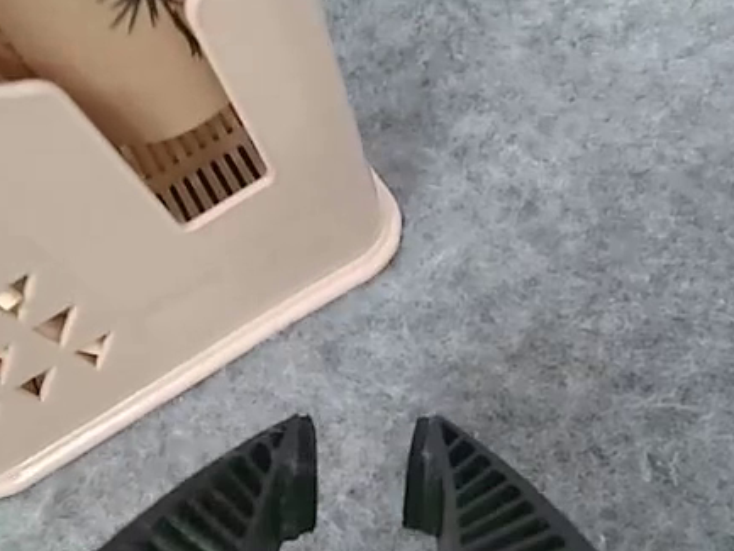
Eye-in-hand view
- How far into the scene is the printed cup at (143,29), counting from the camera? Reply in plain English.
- Approximately 129 millimetres.
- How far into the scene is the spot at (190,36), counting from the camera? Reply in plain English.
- Approximately 134 millimetres.
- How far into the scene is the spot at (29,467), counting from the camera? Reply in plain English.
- Approximately 204 millimetres.
